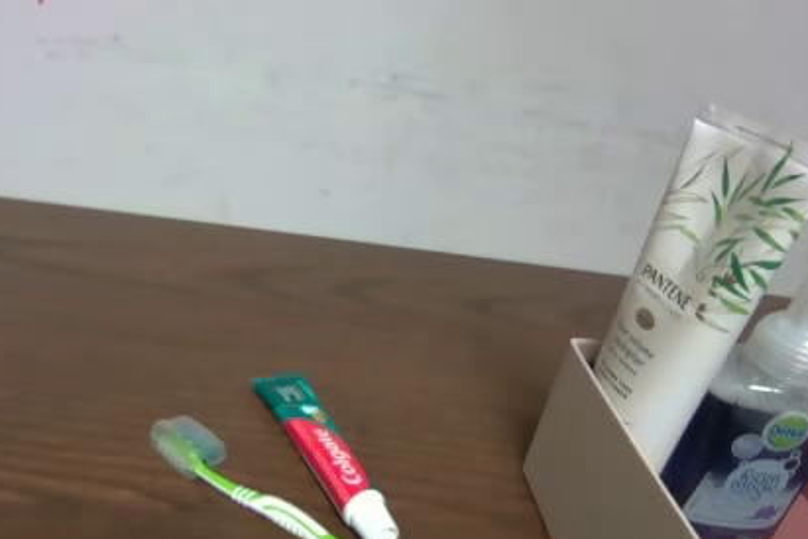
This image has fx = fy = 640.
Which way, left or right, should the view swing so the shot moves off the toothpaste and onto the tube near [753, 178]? Right
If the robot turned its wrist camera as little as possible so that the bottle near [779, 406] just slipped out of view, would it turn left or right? Left
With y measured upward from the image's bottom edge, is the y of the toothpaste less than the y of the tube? Yes
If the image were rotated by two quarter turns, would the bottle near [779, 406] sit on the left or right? Left
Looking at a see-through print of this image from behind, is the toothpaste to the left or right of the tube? Right
